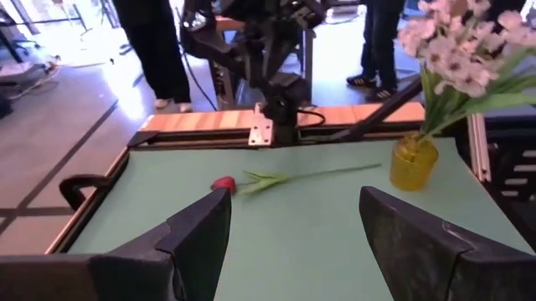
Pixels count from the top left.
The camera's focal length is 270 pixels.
required jaw opening for the yellow vase (cm) ... 7
